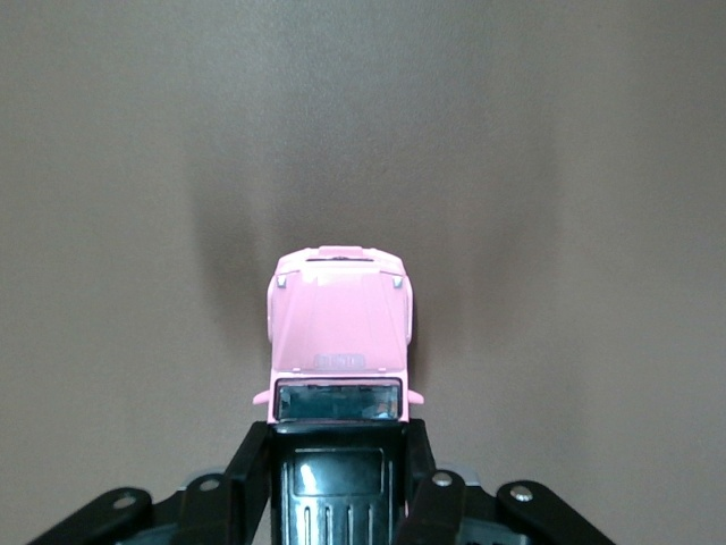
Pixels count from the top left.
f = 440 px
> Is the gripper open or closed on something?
closed on a toy
> Estimate depth: the spot at pixel x=69, y=200. (Unit: inches) Use a full sentence.
In camera coordinates, the spot at pixel x=69, y=200 has a depth of 6.6 inches.
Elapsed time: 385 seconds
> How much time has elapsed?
385 seconds
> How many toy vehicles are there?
one
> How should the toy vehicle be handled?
gently, avoiding the side mirrors
